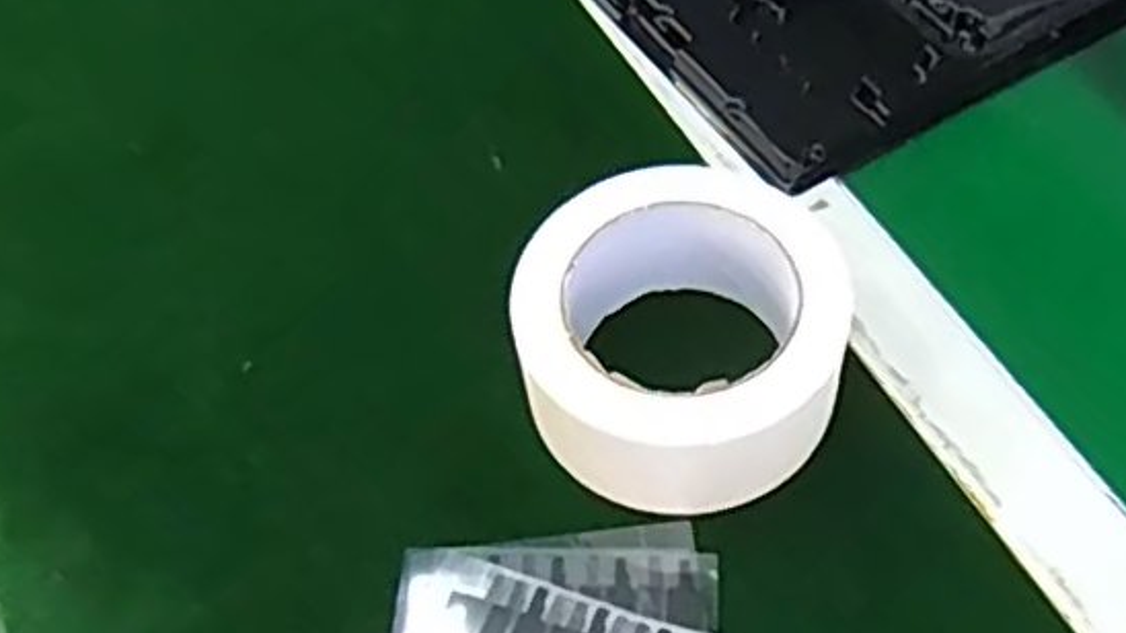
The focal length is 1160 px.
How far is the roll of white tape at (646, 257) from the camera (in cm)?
40.6
